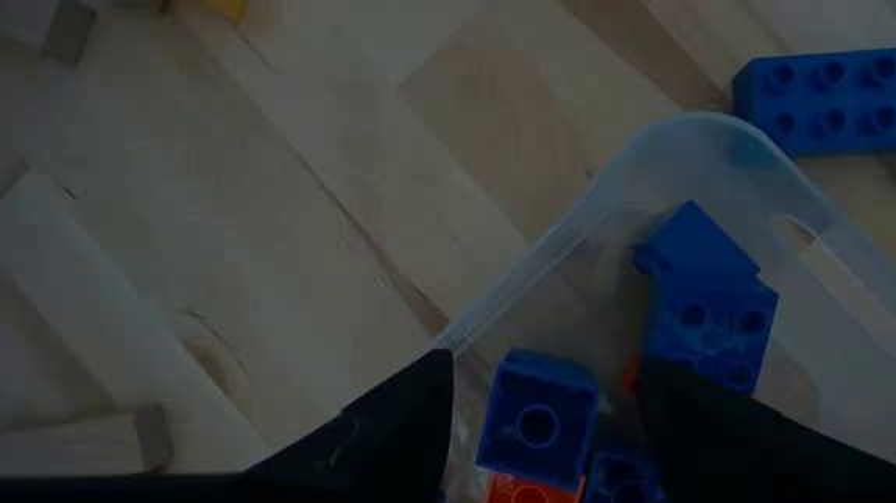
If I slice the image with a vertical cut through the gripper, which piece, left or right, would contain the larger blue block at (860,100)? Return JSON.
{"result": "right"}
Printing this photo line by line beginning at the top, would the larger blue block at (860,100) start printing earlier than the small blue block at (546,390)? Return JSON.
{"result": "yes"}
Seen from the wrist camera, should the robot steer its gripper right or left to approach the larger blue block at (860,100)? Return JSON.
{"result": "right"}
